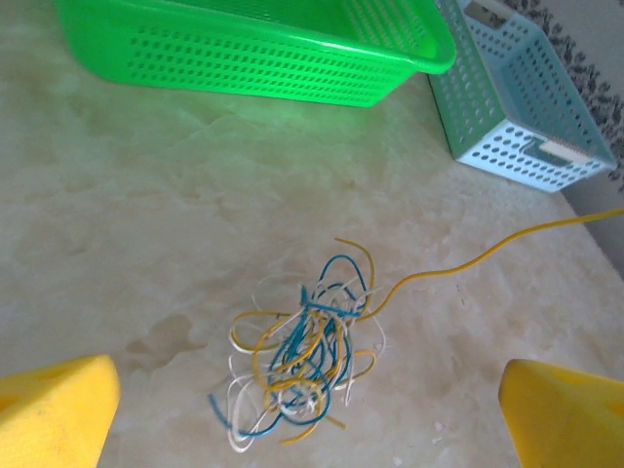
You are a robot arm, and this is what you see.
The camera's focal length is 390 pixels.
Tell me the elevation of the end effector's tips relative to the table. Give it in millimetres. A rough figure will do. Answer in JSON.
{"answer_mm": 158}
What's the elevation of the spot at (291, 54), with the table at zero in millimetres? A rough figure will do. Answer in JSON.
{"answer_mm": 69}
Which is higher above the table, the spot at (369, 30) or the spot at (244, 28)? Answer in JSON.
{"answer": "spot at (244, 28)"}
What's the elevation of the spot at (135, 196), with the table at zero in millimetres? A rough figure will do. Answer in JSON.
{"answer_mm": 0}
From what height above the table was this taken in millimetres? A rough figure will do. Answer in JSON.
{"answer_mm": 246}
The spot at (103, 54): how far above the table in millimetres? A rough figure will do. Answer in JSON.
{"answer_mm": 35}
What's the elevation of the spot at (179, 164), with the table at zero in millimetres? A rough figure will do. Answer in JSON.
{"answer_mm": 0}
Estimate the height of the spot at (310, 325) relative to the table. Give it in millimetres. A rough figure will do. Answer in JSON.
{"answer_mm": 20}
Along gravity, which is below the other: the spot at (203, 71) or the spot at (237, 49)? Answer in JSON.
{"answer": "spot at (203, 71)"}
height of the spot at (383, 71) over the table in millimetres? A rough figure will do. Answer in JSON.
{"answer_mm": 68}
